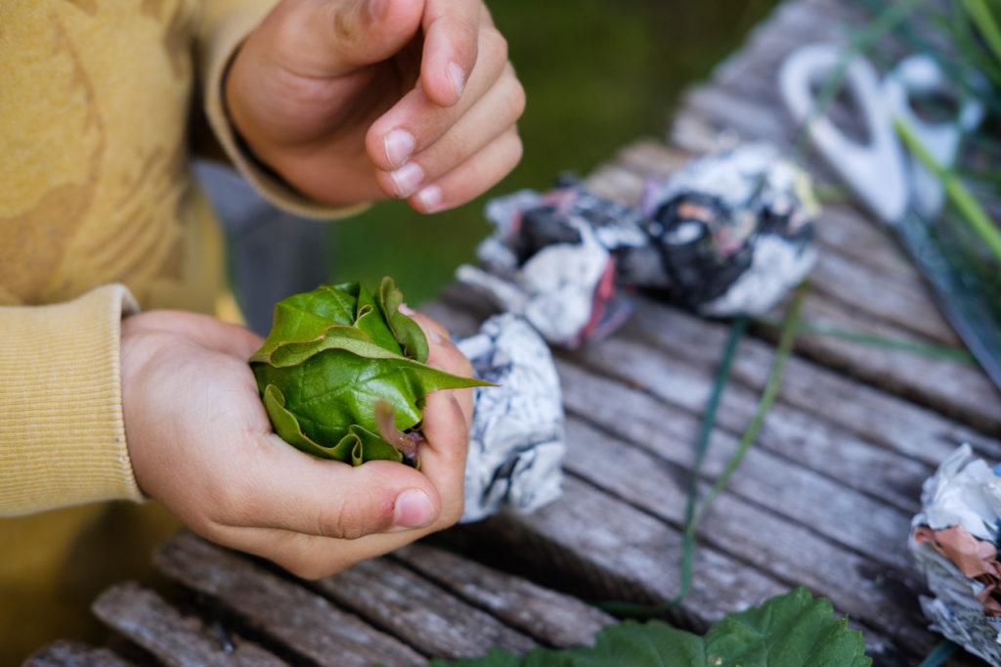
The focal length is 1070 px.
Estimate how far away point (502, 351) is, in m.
0.310
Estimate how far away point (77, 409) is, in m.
0.270
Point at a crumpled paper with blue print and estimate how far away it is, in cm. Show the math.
Position in the image: (512, 421)
Endpoints: (512, 315), (514, 511)
Span in the image = sqrt((514 - 512)^2 + (511 - 315)^2) = 196 px
Physical span ≈ 5.5 cm
Distance = focal length * physical span / span in the image = 1070 * 5.5 / 196 = 30.0 cm
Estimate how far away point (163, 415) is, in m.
0.263
